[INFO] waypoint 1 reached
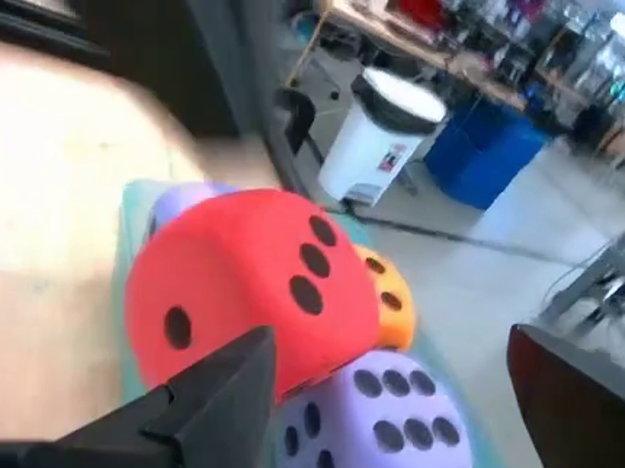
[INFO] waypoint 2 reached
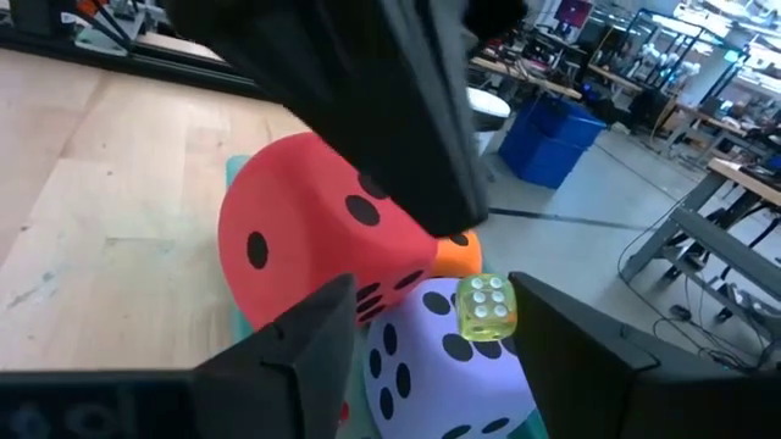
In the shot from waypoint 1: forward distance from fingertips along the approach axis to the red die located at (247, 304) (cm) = 5.3
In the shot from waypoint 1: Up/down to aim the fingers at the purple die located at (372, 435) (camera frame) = down
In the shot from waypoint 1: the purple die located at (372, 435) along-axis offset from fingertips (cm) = 8.3
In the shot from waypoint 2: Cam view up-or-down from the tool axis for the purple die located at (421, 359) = down
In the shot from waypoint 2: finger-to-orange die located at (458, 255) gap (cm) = 17.1
